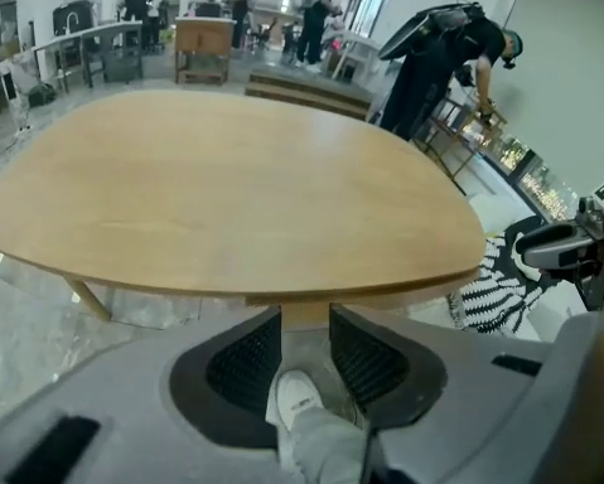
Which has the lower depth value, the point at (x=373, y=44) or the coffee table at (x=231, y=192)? coffee table at (x=231, y=192)
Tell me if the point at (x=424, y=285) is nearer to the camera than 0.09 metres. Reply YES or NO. NO.
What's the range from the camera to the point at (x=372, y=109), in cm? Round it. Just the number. 200
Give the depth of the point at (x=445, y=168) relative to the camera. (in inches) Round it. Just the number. 56
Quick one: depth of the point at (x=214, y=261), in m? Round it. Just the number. 0.15
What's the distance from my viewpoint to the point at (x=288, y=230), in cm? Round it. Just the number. 19
